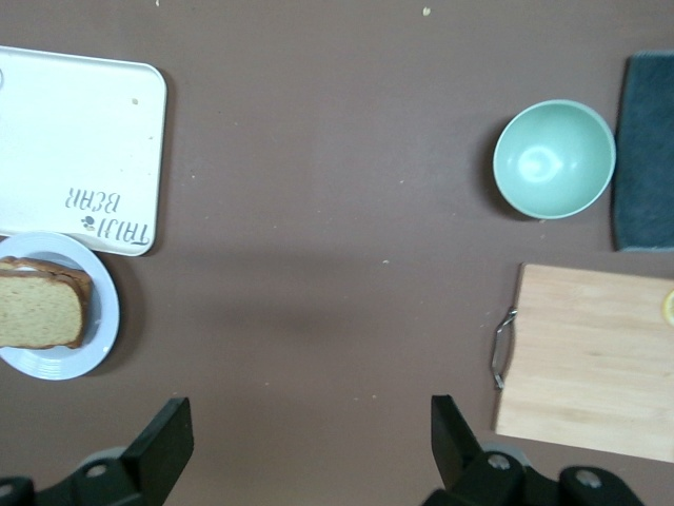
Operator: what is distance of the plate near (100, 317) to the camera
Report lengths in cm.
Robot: 58.3
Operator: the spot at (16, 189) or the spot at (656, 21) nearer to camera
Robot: spot at (656, 21)
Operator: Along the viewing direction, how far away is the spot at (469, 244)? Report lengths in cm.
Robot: 53.5
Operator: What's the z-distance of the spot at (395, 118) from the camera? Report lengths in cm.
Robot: 52.7
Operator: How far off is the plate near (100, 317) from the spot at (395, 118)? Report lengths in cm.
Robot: 49.8
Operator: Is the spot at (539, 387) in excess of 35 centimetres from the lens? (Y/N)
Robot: Y
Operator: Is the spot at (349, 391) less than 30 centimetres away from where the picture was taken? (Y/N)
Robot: N
